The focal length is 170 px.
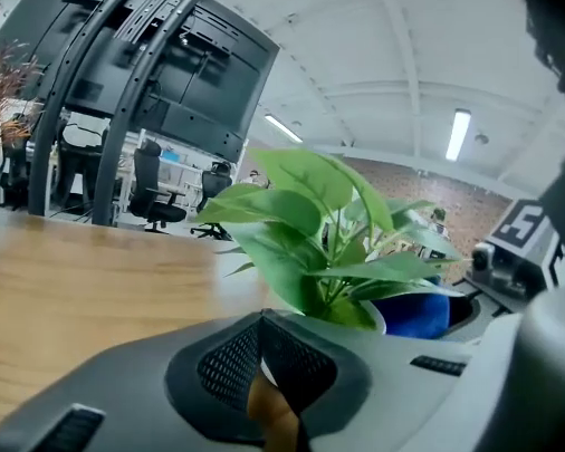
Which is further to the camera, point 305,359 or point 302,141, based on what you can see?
point 302,141

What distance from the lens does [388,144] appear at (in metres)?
3.183

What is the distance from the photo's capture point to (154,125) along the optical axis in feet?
1.293

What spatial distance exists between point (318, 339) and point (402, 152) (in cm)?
439.1

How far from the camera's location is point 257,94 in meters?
0.634

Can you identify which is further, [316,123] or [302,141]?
[302,141]

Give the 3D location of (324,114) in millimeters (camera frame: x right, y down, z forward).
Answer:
(842, -2122, 2889)

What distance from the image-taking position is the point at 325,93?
2.394 meters

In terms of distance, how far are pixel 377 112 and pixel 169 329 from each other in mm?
3517

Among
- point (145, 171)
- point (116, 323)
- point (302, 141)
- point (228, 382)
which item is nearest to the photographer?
point (228, 382)

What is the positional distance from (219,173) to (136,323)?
2.192 m

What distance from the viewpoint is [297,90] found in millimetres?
2472

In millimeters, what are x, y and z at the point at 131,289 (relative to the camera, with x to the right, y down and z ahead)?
(-163, 70, 133)

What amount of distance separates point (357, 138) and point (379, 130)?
2.097 feet

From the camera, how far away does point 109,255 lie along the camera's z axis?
161 mm

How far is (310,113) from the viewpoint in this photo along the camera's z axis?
3.027 m

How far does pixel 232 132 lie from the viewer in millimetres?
609

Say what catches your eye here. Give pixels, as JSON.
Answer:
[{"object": "small white flower pot", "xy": [382, 321]}]
